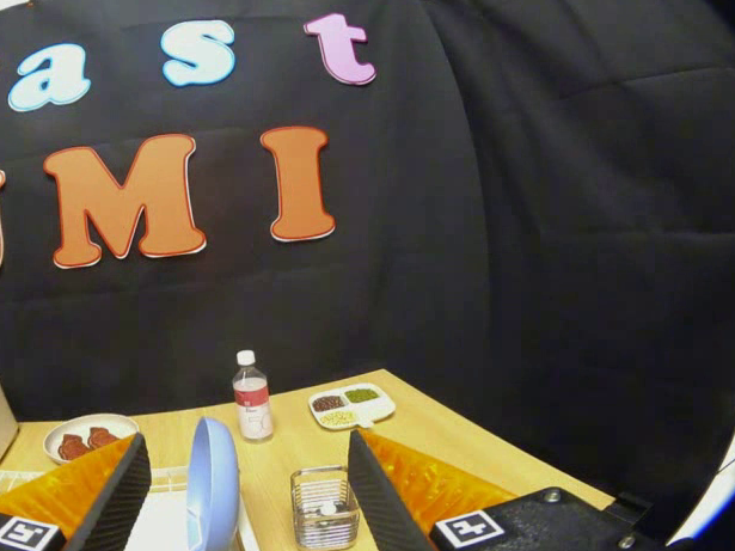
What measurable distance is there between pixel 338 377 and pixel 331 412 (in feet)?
0.77

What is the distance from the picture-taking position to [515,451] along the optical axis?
0.53 metres

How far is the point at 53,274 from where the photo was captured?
0.62 metres

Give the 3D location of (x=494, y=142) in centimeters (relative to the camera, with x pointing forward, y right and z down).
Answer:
(97.4, 36.8, -39.7)

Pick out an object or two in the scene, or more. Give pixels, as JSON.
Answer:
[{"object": "blue plate", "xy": [213, 490]}, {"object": "wire basket", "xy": [324, 510]}]

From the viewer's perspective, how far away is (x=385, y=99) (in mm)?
926

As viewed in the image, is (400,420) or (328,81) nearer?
(400,420)

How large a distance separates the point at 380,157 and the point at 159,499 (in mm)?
917

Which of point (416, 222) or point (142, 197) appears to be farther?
point (416, 222)

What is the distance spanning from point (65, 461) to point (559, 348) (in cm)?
108.5

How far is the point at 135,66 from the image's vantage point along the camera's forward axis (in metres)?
0.66

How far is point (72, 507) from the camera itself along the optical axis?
6.2 centimetres

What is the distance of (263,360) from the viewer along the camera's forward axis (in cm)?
82.7

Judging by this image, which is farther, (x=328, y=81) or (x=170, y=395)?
(x=328, y=81)

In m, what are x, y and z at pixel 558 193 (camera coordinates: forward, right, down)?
(0.858, 0.484, -0.219)

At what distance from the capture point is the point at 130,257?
27.34 inches

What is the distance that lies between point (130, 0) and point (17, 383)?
116.2 cm

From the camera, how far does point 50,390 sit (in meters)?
0.62
